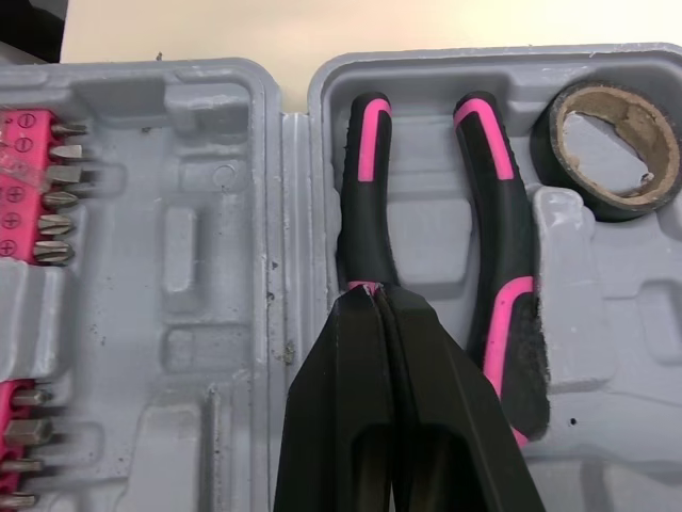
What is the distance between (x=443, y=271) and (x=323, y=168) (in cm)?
4.5

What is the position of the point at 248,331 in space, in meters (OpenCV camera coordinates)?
(-0.026, 0.020, 0.115)

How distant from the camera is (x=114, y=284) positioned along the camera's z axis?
0.119 metres

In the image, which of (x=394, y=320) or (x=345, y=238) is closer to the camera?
(x=394, y=320)

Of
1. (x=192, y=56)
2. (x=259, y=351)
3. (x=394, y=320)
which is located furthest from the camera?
(x=192, y=56)

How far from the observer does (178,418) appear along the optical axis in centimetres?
9.9

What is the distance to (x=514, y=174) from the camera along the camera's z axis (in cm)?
11.5

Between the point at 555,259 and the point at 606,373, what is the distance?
0.102ft

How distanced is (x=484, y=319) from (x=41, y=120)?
0.136m

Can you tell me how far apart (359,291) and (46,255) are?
0.086 meters

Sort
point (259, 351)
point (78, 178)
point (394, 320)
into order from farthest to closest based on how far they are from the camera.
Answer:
point (78, 178) → point (259, 351) → point (394, 320)

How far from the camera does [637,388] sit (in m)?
0.111

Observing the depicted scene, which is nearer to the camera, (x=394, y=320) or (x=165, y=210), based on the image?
(x=394, y=320)

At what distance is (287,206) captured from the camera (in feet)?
0.359

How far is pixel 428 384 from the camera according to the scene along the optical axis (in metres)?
0.061

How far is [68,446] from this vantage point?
0.354 feet

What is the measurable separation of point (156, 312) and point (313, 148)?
0.064m

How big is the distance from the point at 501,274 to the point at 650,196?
2.03 inches

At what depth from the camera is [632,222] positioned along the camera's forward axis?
4.79 inches

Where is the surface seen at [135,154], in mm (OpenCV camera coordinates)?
(-65, -33, 130)

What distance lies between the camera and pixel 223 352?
0.114m

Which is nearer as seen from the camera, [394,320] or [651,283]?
[394,320]

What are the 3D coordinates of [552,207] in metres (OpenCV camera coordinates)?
(0.058, -0.014, 0.115)
